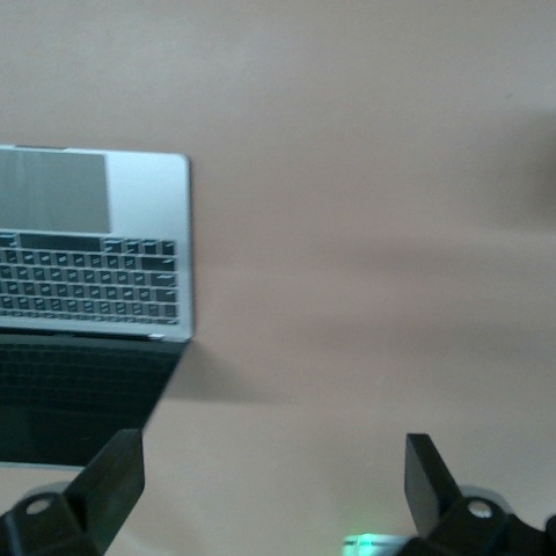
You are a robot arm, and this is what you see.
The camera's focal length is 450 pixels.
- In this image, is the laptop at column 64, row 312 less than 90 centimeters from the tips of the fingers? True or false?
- True
